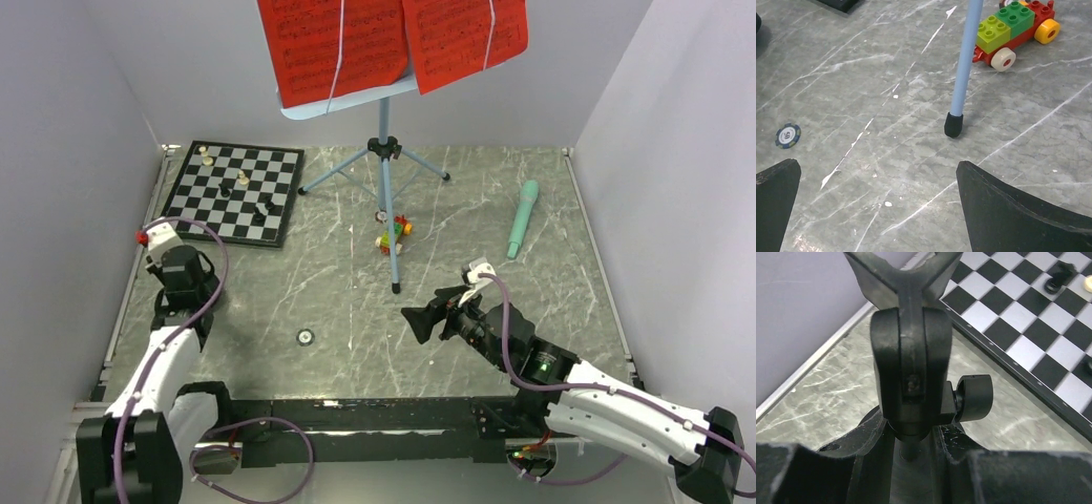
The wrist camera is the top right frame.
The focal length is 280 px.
Tell me how far it is between the spot at (757, 224) and the spot at (922, 213). Measure in inches. -> 8.4 inches
Is the gap between the camera and the tripod leg @ (964, 61) smaller than 20 inches? -> yes
What distance separates the spot at (942, 231) from the camera? Measure in inches. -> 11.1 inches
